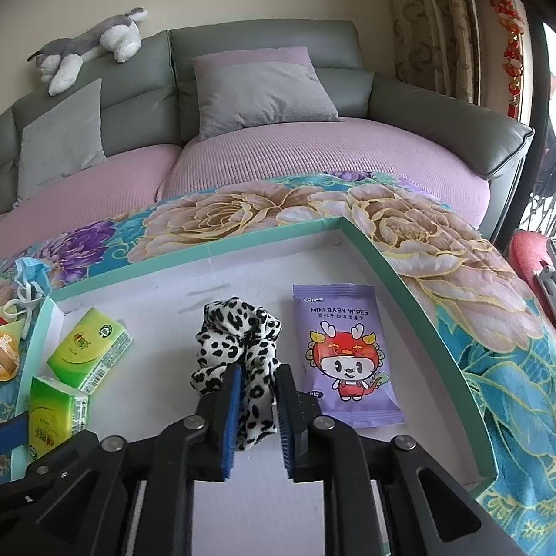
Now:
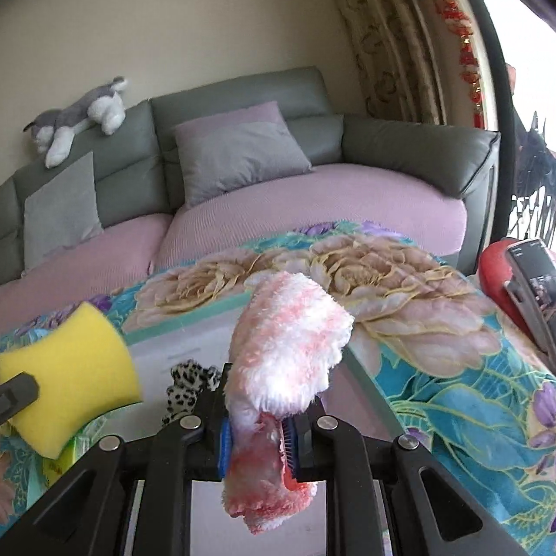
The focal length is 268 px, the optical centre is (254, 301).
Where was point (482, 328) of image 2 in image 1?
[526, 309]
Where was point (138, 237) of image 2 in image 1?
[144, 165]
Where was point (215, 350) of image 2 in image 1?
[249, 287]
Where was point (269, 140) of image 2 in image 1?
[297, 83]
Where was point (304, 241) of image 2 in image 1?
[340, 184]
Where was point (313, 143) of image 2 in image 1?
[341, 95]
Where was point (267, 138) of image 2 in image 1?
[295, 80]
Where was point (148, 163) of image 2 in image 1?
[161, 93]
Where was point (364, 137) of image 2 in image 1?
[394, 98]
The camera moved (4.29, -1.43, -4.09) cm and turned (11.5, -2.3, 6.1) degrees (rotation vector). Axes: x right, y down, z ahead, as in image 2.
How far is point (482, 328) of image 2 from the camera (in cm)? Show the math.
Same point in image 1: (526, 309)
Lens distortion: too large to triangulate
Estimated depth ≈ 16.8 cm
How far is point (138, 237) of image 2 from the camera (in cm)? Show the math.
Same point in image 1: (144, 165)
Lens distortion: too large to triangulate
Estimated depth ≈ 68.5 cm
